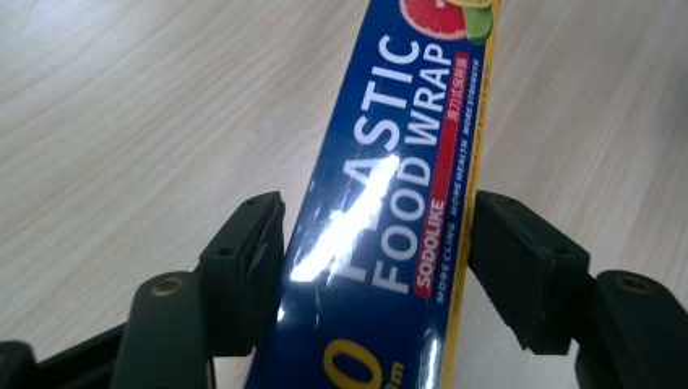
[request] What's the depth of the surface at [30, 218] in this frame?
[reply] About 13 centimeters.
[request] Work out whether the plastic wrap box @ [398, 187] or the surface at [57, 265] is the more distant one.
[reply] The surface at [57, 265], I'd say.
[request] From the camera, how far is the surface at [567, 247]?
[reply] It's about 7 centimeters away.
